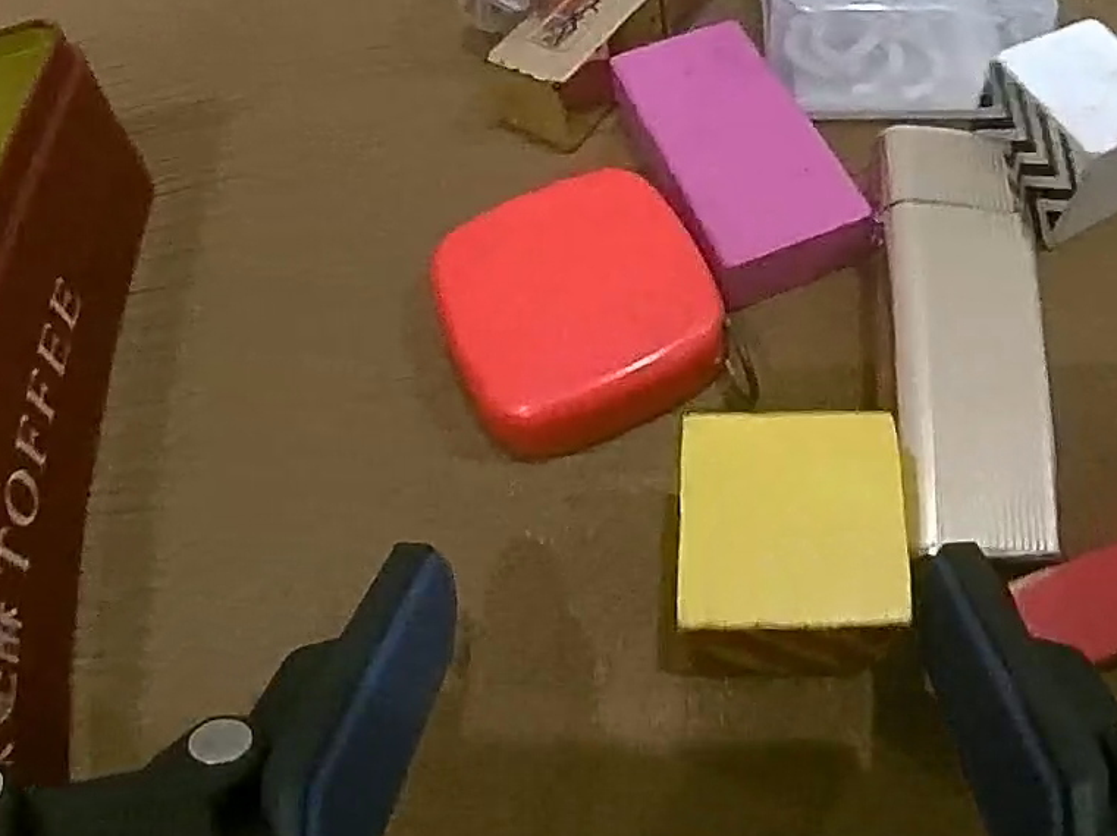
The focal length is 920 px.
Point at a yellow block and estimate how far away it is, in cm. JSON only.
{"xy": [790, 534], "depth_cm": 12.7}
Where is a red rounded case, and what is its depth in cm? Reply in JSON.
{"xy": [571, 307], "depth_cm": 16.7}
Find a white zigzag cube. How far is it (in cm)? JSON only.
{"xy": [1091, 123], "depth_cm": 16.5}
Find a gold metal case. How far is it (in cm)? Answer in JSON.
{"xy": [966, 358], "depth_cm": 15.6}
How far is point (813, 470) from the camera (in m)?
0.132
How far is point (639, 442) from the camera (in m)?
0.169
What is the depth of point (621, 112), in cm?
20.1
